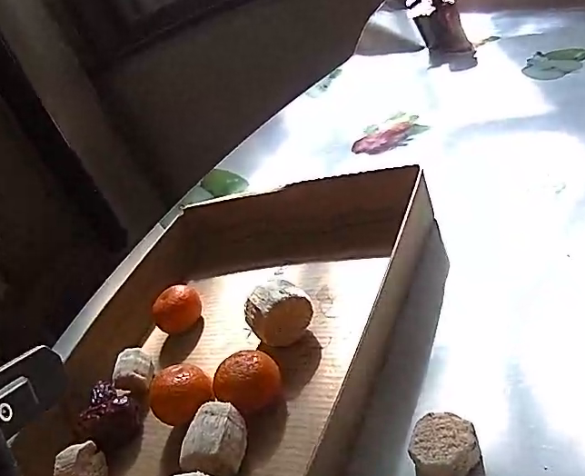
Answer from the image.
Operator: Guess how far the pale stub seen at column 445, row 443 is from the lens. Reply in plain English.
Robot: The pale stub seen at column 445, row 443 sits about 0.19 m away.
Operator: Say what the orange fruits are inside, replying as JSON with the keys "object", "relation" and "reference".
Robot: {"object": "orange fruits", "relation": "in", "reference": "cardboard box"}
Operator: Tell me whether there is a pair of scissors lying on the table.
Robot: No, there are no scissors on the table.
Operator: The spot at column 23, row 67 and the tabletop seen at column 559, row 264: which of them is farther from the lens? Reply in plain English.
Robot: The spot at column 23, row 67 sits farther back.
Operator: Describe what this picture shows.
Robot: A shallow cardboard box holding small orange fruits, pale stubby pieces and a dark reddish lump sits on a sunlit table with a leaf-and-flower patterned cover.
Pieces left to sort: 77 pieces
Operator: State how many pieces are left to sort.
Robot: There are 77 pieces left to sort.
